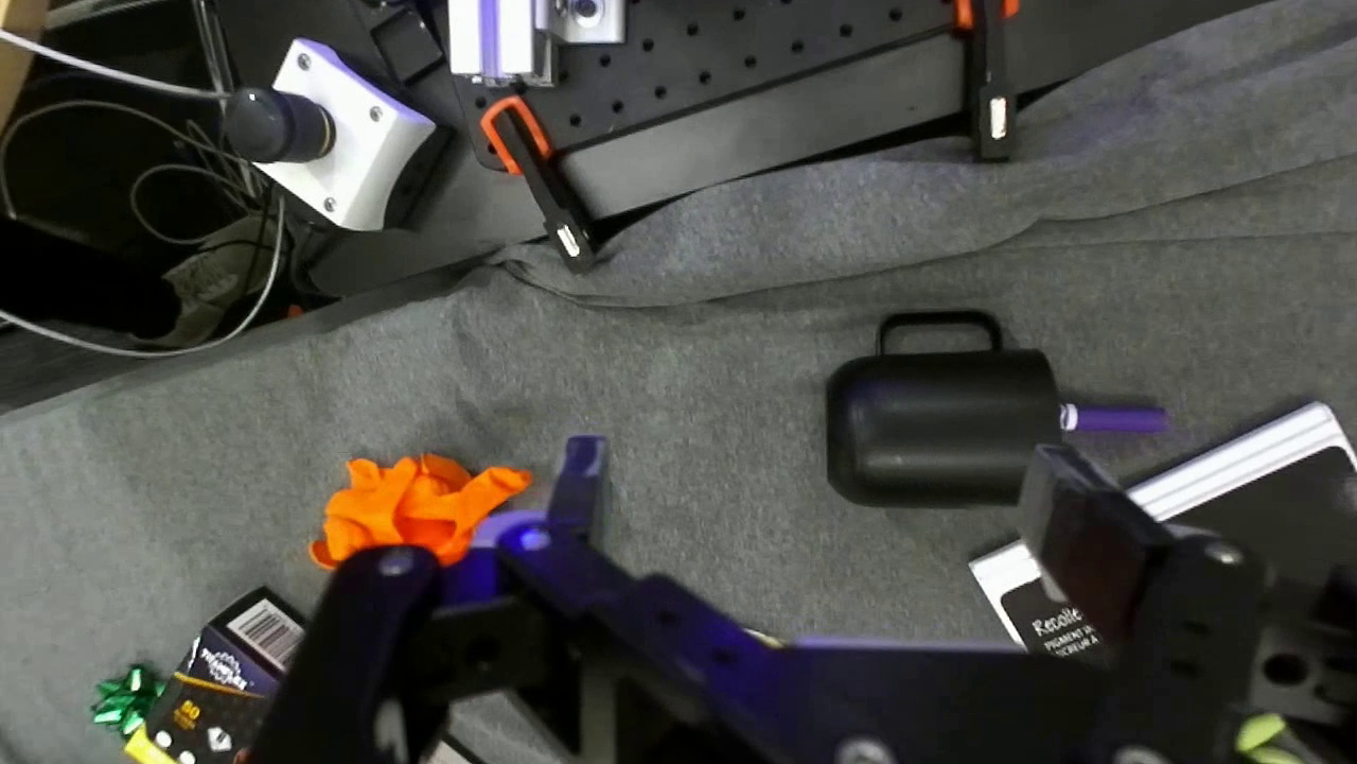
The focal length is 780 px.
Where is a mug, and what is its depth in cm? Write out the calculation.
Position in the image: (938, 424)
Edge pixels: (827, 409), (1059, 409)
Size in pixels = 1059 - 827 = 232 px
Actual size ≈ 10.9 cm
Depth = focal length · actual size / size in pixels = 780 · 10.9 / 232 = 36.6 cm
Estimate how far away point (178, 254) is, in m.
1.43
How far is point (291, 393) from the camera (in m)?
0.54
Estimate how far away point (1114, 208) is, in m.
0.40
